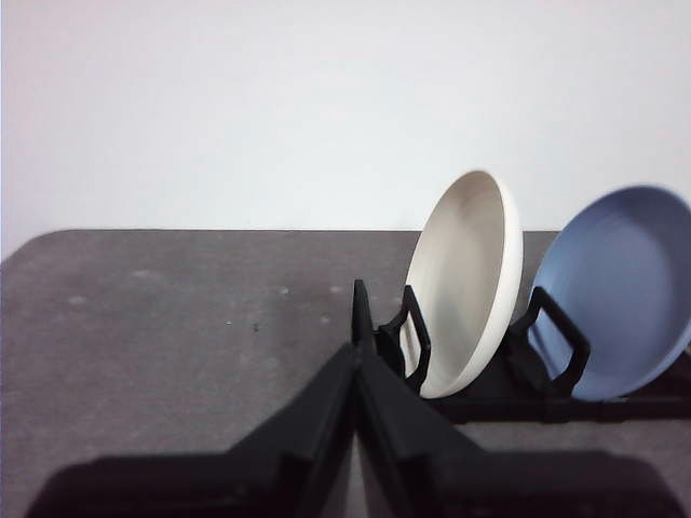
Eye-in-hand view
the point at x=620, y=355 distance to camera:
43.1 centimetres
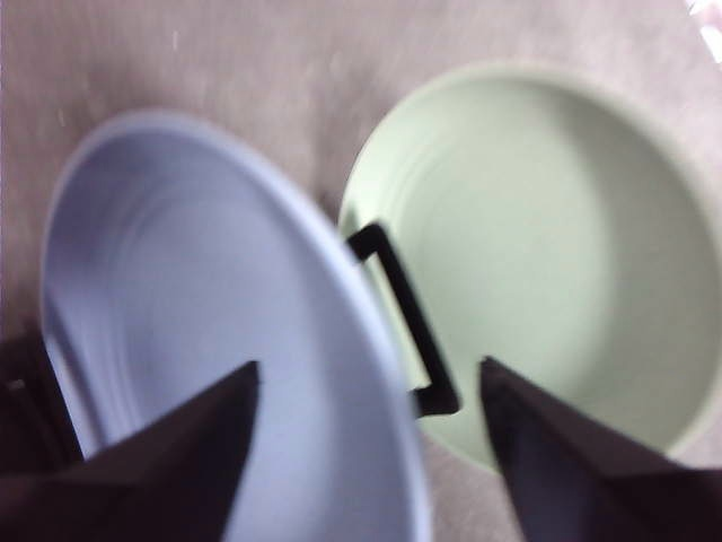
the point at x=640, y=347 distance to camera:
20.8 centimetres
